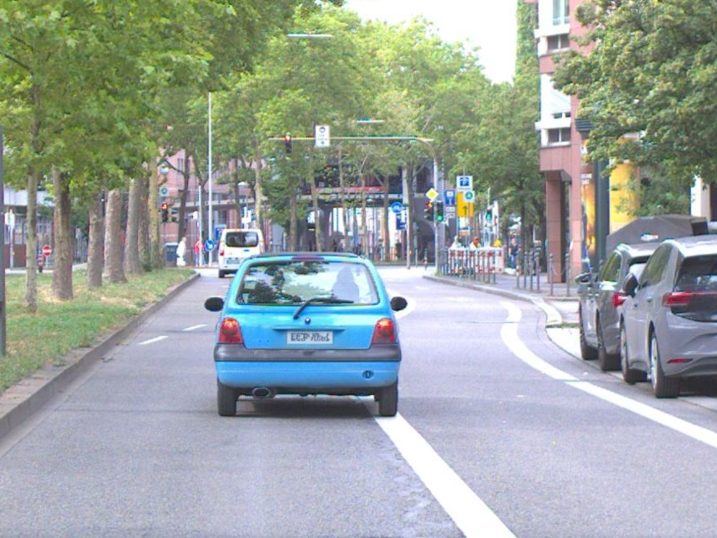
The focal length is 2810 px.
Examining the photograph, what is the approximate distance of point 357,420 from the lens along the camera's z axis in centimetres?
2339

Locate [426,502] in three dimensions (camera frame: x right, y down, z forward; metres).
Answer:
(0.39, 1.34, 16.30)

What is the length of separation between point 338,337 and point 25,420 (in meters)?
3.15

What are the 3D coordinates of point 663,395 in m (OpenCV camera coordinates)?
(2.96, 1.22, 27.48)

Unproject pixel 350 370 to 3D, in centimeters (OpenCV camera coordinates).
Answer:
(-6, 83, 2303)

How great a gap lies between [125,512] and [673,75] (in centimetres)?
3376

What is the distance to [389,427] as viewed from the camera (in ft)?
74.8

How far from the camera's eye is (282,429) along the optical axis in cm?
2227

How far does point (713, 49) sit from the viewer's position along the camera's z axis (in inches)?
2002

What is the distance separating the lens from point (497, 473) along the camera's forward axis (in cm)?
1820

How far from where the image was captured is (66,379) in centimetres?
2651

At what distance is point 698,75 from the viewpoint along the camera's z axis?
47.9m

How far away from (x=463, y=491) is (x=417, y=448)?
343 centimetres

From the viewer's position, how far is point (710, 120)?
47.6 m

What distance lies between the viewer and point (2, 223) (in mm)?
30394

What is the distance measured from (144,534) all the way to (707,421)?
1016cm

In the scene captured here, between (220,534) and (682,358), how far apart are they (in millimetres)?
13699
